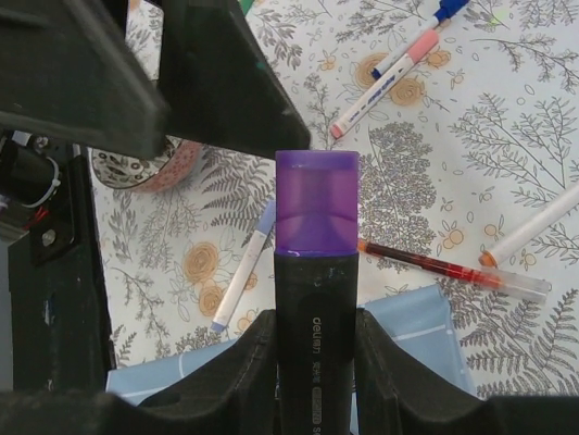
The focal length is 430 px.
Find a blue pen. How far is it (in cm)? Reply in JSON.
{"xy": [441, 16], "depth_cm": 36.8}
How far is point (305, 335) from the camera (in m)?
0.137
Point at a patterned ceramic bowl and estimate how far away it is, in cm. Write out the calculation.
Pixel: (120, 173)
Edge pixels: (94, 175), (197, 158)
Size in the image = √((197 − 94)² + (175 − 158)²) = 104 px
Actual size ≈ 10.0 cm
Depth = focal length × actual size / size in the image = 430 × 10.0 / 104 = 41.3 cm
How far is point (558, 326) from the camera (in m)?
0.271
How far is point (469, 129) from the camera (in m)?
0.334
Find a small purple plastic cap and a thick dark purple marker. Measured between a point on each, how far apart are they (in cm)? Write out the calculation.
Small purple plastic cap: at (315, 179), depth ≈ 12.7 cm
Thick dark purple marker: at (315, 258), depth ≈ 13.0 cm
Difference in the image plane ≈ 2.3 cm
Depth difference = 13.0 − 12.7 = 0.3 cm
Straight-line distance = √(difference in the image plane² + depth difference²) = √(2.3² + 0.3²) = 2.3 cm
